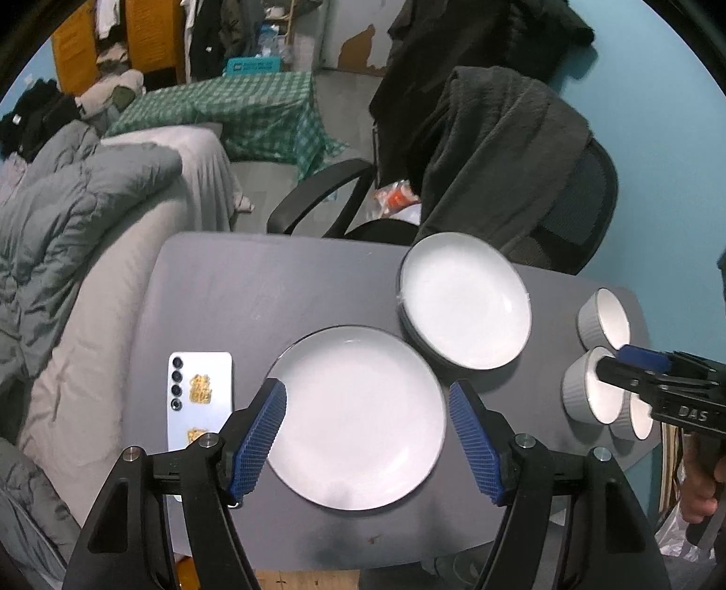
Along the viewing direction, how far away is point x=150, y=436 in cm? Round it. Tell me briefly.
Somewhere near 20cm.
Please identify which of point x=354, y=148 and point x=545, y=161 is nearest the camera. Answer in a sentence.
Point x=545, y=161 is the nearer one.
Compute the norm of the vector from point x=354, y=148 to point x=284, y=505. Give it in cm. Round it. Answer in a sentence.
The distance is about 166cm.
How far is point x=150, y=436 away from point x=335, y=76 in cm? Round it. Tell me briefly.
Close to 277cm.
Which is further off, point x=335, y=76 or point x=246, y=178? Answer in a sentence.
Point x=335, y=76 is more distant.
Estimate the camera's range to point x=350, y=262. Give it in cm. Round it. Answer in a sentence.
I'd estimate 34cm.
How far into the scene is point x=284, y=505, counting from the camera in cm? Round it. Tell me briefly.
Maybe 21cm.
